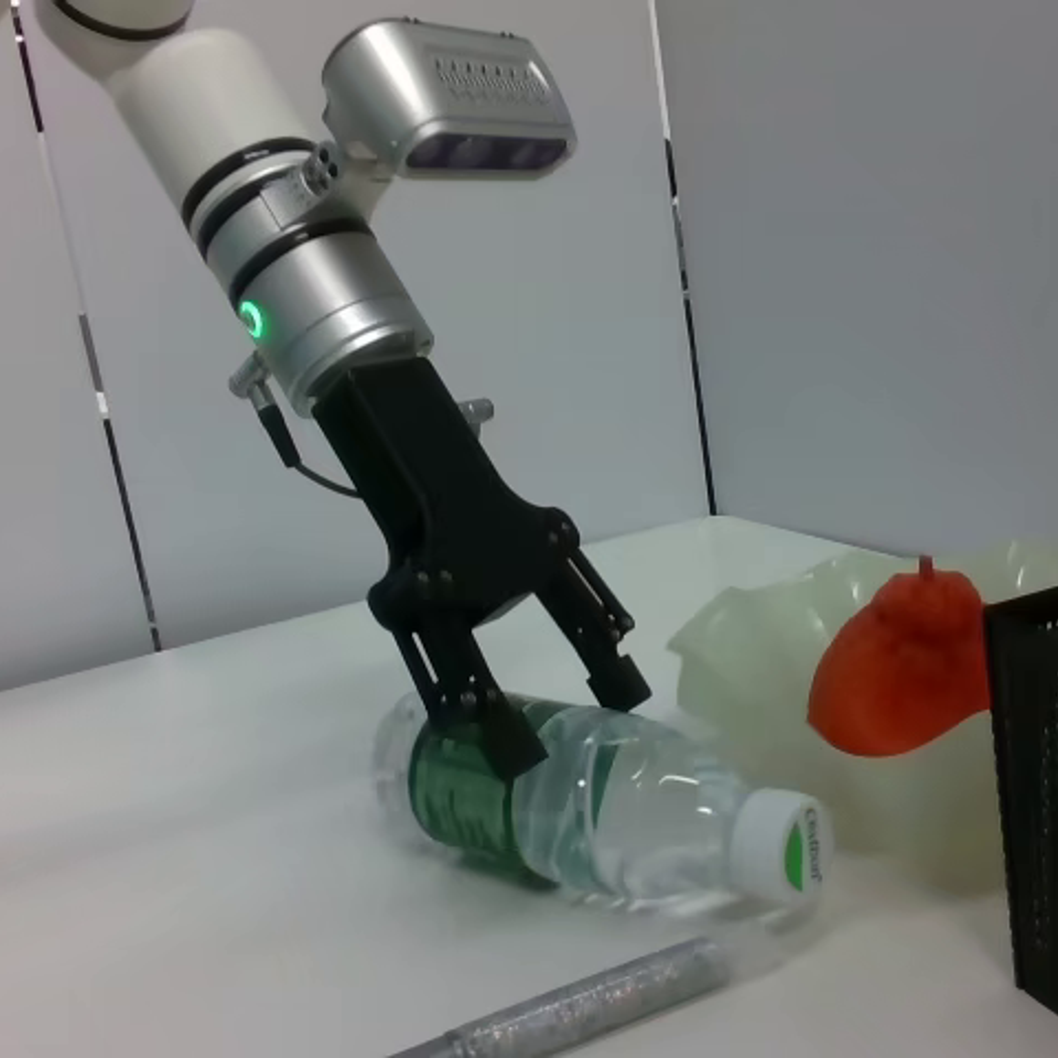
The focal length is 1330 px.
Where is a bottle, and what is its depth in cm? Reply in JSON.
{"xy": [633, 816], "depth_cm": 41.9}
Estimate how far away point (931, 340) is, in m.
0.746
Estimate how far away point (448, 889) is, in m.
0.475
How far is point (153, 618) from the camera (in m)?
0.867
